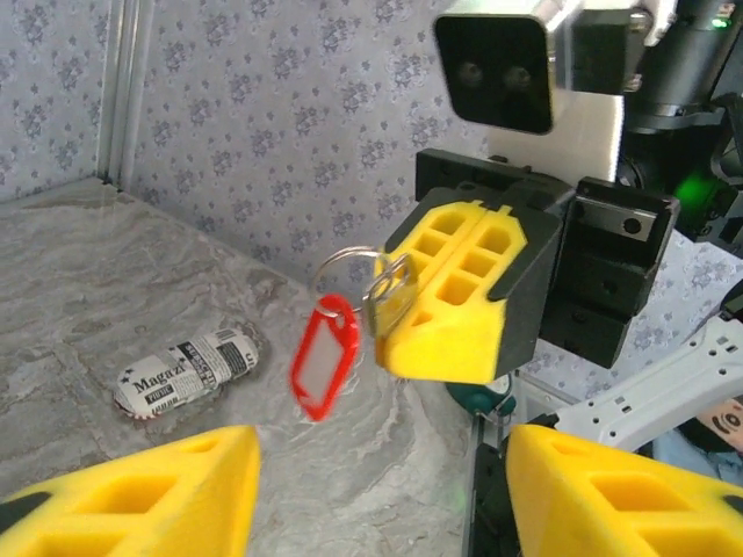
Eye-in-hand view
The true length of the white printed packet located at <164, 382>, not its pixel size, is 161 millimetres.
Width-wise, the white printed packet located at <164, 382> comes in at 60 millimetres.
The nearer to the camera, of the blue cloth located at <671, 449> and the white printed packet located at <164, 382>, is the white printed packet.
